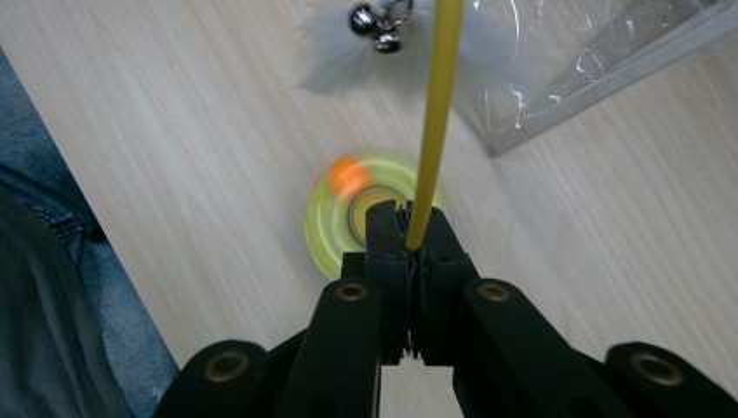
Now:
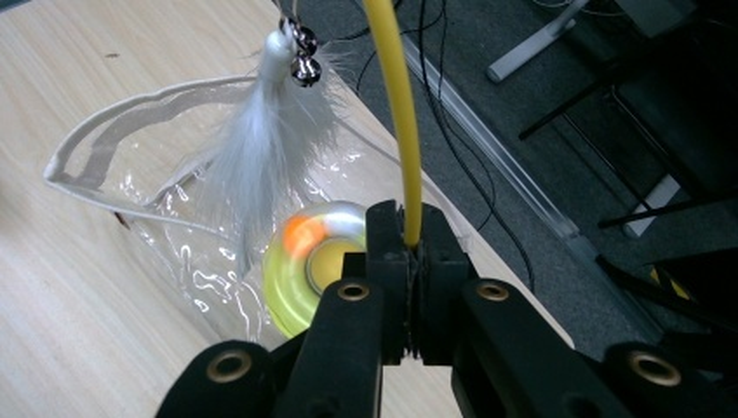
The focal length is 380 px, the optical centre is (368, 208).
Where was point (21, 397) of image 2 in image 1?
[193, 81]
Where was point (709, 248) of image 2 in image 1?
out of view
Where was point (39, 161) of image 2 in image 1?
out of view
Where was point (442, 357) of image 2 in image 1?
on the gripper
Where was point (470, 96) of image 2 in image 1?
out of view
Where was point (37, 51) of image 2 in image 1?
out of view
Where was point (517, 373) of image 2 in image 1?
on the gripper
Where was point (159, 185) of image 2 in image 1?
out of view
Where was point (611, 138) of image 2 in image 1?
out of view
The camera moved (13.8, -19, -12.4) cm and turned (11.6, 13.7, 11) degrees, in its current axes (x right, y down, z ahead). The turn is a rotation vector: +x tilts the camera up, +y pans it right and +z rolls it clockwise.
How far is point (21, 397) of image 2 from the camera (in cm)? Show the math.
Match in image 1: (193, 81)
Lens distortion: small
With the camera's turn undone = (193, 81) rotated by (-11.6, -13.7, -11) degrees = (60, 197)
Parallax in y = 197 - 397 = -200 px
Pixels from centre = 197 - 208 = -11 px
Depth = (focal length * move down - pixels from centre * move ahead) / parallax = (380 * (-19) - (-11) * (-12.4)) / (-200) = (-7220 - 136.4) / (-200) = -7356.4 / (-200) = 36.8 cm
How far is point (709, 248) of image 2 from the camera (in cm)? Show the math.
Match in image 1: out of view, so can't triangulate
Depth by eye ~ 146.6 cm
